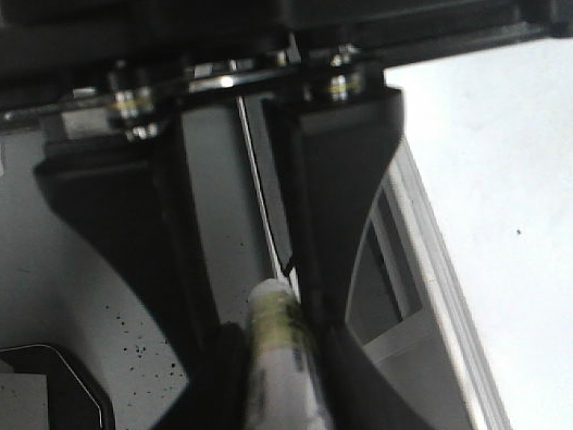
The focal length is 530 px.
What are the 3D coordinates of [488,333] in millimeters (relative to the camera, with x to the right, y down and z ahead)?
(113, 66, 297)

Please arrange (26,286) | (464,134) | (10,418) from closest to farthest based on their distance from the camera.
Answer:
(464,134) < (10,418) < (26,286)

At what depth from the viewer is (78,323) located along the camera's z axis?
1103 millimetres

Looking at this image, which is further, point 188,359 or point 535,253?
point 535,253

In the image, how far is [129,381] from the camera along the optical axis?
3.524ft

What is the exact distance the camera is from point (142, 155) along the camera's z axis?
8.6cm

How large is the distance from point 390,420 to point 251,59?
0.210 ft

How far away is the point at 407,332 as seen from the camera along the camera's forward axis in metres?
0.43

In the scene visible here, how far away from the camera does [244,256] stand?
1215 mm

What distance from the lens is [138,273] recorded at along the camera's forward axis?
10.0cm

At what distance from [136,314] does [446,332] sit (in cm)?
94.6

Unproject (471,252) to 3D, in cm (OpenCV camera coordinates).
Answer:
(10.9, 2.2, 31.3)

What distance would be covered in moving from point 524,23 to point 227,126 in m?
1.29

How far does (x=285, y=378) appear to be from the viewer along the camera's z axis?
8.8 cm

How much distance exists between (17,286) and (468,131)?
104.3 cm

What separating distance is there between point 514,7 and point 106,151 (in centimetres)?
8.0

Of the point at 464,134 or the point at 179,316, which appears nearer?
the point at 179,316

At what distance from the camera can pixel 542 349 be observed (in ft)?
0.93

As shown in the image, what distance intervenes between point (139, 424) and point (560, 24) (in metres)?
1.09

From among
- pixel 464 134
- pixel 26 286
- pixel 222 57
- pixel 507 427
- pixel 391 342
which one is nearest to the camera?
pixel 222 57

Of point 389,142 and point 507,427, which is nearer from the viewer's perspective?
point 389,142

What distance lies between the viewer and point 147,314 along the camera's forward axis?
45.15 inches

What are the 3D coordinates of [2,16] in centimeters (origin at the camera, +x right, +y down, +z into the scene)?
(-4.1, -2.9, 7.9)
